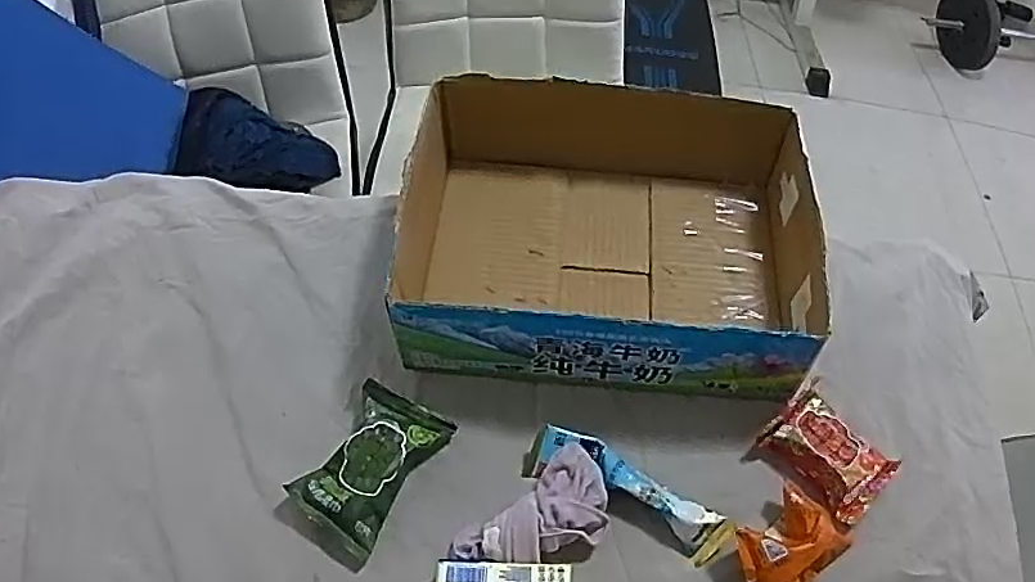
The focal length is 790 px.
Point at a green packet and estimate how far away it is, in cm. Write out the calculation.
Pixel: (369, 473)
Opposite edges: (322, 530), (412, 401)
Size in the image = √((412 - 322)² + (530 - 401)²) = 157 px
Actual size ≈ 12.6 cm
Distance = focal length × actual size / size in the image = 790 × 12.6 / 157 = 63.4 cm
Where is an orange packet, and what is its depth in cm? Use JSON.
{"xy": [787, 556], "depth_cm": 54.2}
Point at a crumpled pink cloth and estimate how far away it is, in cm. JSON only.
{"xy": [543, 518], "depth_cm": 56.9}
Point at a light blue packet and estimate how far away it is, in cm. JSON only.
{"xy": [630, 490], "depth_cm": 60.0}
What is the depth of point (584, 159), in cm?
75.3
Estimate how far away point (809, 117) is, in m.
1.85
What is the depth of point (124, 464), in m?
0.62
